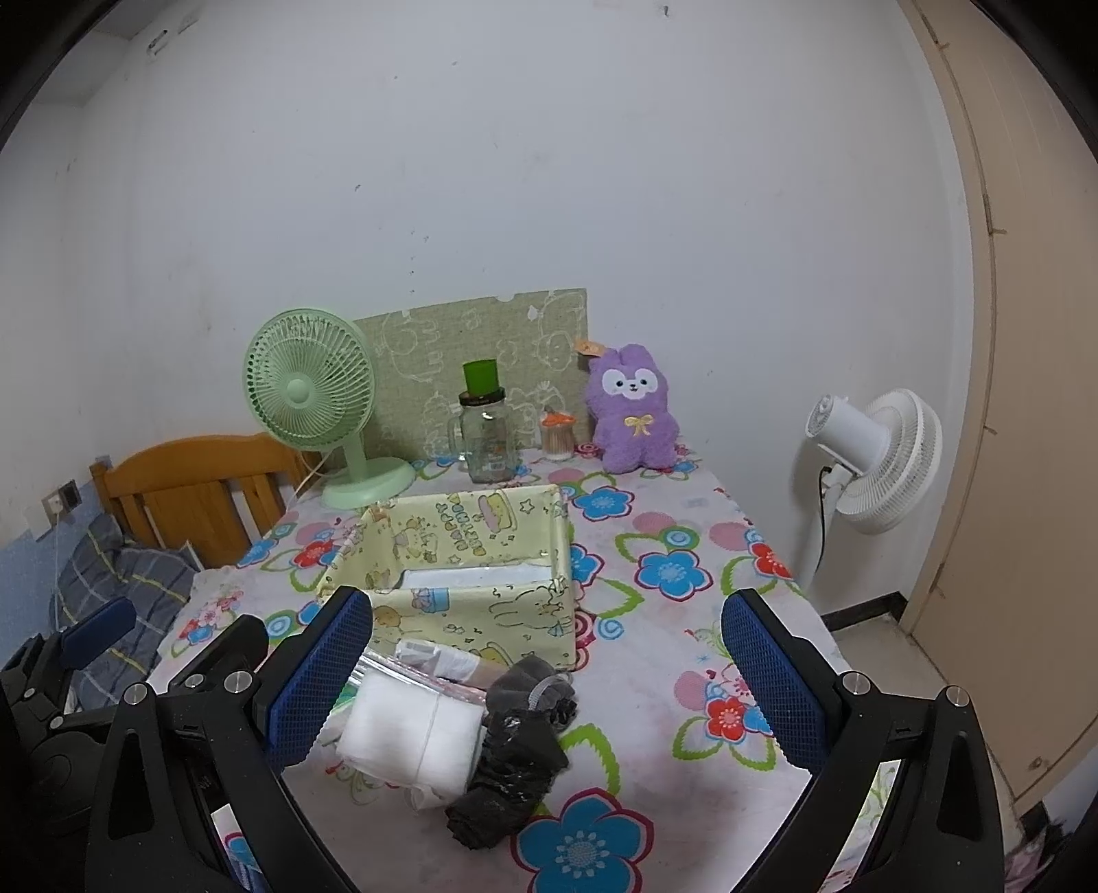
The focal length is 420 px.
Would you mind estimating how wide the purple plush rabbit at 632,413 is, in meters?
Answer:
0.124 m
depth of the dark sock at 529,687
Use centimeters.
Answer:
26.9 cm
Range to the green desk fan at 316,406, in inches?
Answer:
20.6 in
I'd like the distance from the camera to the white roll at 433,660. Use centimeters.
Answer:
28.3 cm
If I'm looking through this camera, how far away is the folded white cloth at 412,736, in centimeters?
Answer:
22.0 cm
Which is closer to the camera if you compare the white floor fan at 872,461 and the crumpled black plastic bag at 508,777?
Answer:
The crumpled black plastic bag
